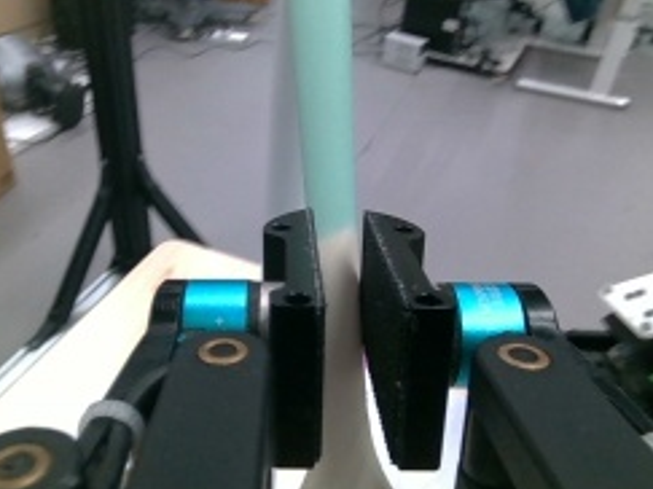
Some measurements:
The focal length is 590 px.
> How far away from the viewer does point (310, 49) sit? Roughly is fine.
0.1 m
> Looking at this photo, what's the depth of point (417, 213)?
A: 1.0 m B: 2.0 m
B
> Camera-wise, point (87, 165) or point (361, 141), which is closer?
A: point (361, 141) B: point (87, 165)
B
> I'd like to know the distance between point (310, 49) and point (417, 213).
A: 1.0 m B: 1.9 m
B
